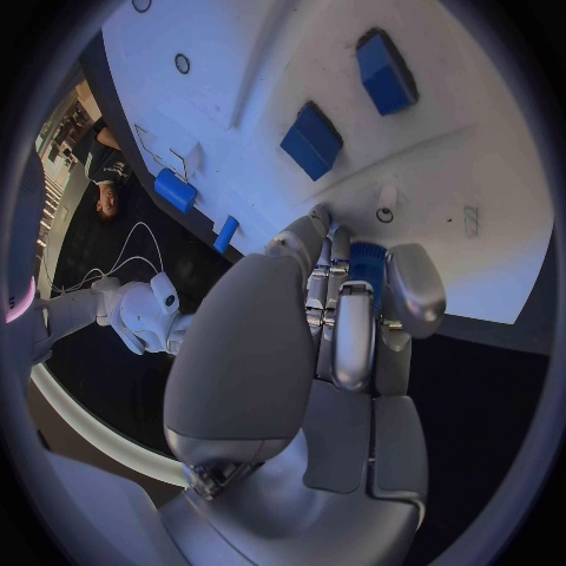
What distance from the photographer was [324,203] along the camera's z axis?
109 mm

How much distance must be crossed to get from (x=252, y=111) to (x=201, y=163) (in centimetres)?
9.9

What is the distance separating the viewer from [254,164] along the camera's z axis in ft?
0.344

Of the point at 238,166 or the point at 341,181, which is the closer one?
the point at 341,181

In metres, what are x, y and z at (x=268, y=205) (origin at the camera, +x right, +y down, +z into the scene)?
(-0.016, -0.061, 0.149)

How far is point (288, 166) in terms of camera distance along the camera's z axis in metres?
0.090

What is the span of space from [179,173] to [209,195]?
0.061m

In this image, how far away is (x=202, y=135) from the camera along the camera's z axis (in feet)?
0.333

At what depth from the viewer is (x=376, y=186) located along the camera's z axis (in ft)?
0.243

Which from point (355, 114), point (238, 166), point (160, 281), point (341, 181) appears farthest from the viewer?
point (160, 281)

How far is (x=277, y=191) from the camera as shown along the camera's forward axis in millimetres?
121

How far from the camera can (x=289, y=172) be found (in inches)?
3.74

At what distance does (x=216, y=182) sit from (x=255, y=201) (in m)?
0.053

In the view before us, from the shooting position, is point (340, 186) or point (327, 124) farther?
point (340, 186)

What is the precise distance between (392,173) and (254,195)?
0.120 m

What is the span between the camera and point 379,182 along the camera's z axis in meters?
0.071

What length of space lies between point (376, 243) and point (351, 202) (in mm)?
38

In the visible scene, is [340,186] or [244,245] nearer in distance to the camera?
[340,186]

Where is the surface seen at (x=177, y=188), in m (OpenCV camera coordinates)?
(-0.148, -0.104, 0.175)

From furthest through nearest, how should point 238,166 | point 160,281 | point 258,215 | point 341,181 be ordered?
point 160,281 > point 258,215 > point 238,166 > point 341,181

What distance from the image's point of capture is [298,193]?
0.355 ft

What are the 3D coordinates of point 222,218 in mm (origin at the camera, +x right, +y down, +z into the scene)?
(-96, -78, 224)

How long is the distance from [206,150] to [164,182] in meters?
0.105
